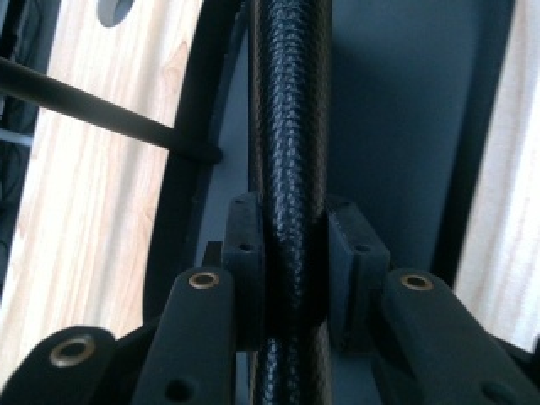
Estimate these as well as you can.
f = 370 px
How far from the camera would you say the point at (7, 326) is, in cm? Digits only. 33.5
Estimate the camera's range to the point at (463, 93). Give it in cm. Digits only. 16.9
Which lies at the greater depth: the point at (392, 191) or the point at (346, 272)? point at (392, 191)
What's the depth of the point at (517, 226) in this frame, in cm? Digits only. 15.6
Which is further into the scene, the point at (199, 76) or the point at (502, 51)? point at (199, 76)
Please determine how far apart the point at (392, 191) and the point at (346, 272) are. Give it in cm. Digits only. 11.0
